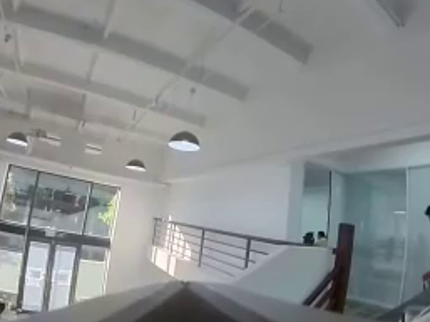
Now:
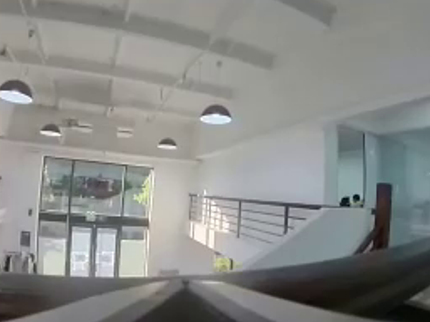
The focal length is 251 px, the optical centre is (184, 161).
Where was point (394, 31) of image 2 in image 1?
[366, 73]
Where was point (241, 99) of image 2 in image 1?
[212, 128]
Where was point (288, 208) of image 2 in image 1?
[250, 241]
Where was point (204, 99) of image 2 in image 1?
[176, 124]
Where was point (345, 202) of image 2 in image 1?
[309, 237]
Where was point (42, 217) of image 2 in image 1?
[0, 227]
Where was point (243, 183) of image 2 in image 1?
[208, 212]
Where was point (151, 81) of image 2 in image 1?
[124, 100]
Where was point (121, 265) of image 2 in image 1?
[78, 286]
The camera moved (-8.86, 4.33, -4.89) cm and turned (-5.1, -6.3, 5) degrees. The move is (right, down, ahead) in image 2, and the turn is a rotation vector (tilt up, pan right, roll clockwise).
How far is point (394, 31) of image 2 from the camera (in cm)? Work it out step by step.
In image 1: (366, 73)
Lens distortion: too large to triangulate
Estimated depth: about 179.0 cm
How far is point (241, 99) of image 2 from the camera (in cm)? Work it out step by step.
In image 1: (212, 128)
Lens distortion: small
Corrected for the turn = (212, 128) rotated by (5.1, 6.3, -5) degrees = (237, 100)
Disparity in x = 237 - 241 = -4 px, too small to triangulate
Estimated depth: about 430.8 cm
